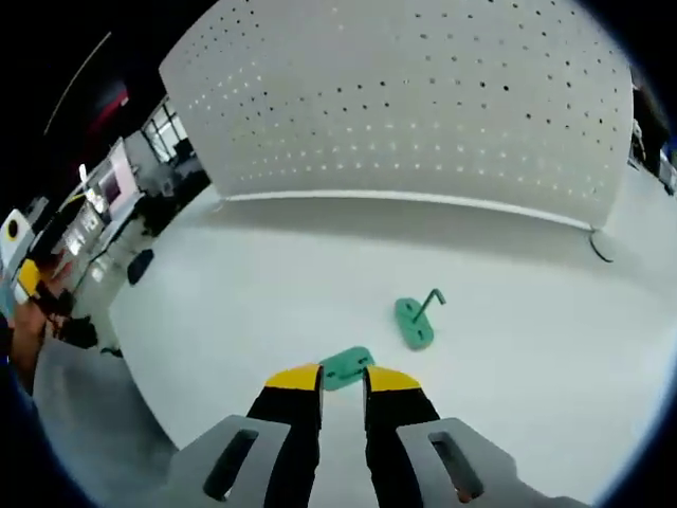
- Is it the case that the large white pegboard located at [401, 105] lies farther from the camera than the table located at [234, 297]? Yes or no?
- no
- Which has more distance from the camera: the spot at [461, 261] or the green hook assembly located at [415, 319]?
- the spot at [461, 261]
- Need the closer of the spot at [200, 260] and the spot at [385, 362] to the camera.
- the spot at [385, 362]
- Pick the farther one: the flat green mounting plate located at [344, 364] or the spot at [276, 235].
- the spot at [276, 235]
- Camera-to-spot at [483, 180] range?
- 21.2 centimetres
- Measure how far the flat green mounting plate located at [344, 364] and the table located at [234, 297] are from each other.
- 15.4 centimetres
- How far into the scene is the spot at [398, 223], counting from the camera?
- 25.1 centimetres
